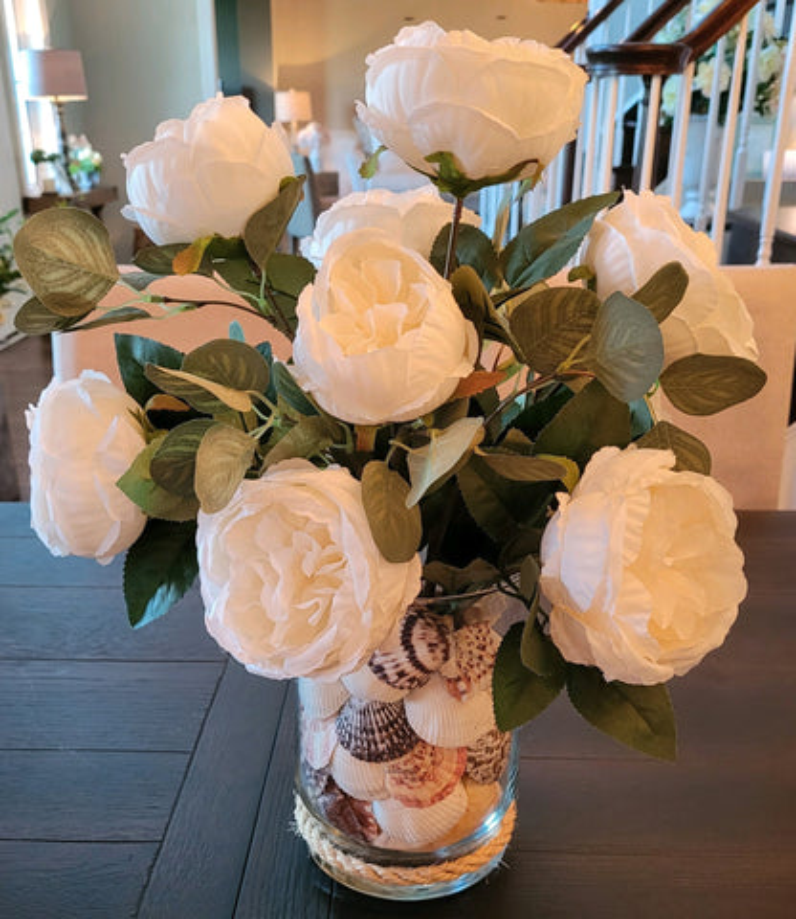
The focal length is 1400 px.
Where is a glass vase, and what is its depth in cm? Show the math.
Pixel: (408, 761)
Endpoints: (385, 898), (439, 604)
Apparent size = sqrt((439 - 385)^2 + (898 - 604)^2) = 299 px
Real size ≈ 18.3 cm
Depth = focal length * real size / apparent size = 1400 * 18.3 / 299 = 85.7 cm
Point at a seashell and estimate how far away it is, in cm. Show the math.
Pixel: (420, 820)
Endpoints: (383, 829), (465, 808)
Apparent size = sqrt((465 - 383)^2 + (829 - 808)^2) = 85 px
Real size ≈ 5.2 cm
Depth = focal length * real size / apparent size = 1400 * 5.2 / 85 = 85.6 cm
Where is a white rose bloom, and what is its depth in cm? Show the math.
Pixel: (641, 567)
Endpoints: (638, 684), (645, 450)
Apparent size = sqrt((645 - 638)^2 + (684 - 450)^2) = 234 px
Real size ≈ 11.7 cm
Depth = focal length * real size / apparent size = 1400 * 11.7 / 234 = 70.0 cm
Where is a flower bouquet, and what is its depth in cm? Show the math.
Pixel: (406, 445)
Endpoints: (238, 100), (506, 843)
Apparent size = sqrt((506 - 238)^2 + (843 - 100)^2) = 790 px
Real size ≈ 41.8 cm
Depth = focal length * real size / apparent size = 1400 * 41.8 / 790 = 74.1 cm
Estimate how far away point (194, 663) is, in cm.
115.5
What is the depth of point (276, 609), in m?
0.704
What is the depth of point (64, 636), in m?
1.193
